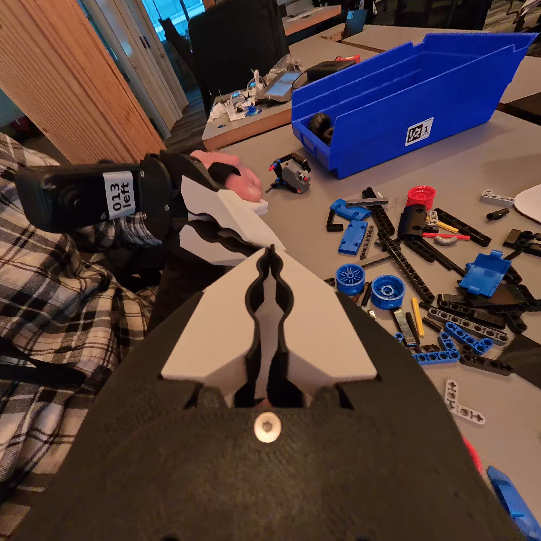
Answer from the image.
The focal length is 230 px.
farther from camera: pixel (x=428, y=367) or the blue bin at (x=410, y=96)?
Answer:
the blue bin at (x=410, y=96)
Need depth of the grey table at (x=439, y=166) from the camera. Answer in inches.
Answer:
13.6 inches
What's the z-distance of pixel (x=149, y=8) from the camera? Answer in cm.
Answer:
422.7 centimetres
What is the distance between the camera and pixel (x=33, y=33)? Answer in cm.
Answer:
40.4 centimetres
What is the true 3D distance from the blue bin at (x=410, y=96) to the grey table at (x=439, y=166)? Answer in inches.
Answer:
4.3 inches
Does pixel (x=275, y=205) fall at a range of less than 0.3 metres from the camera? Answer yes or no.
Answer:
no
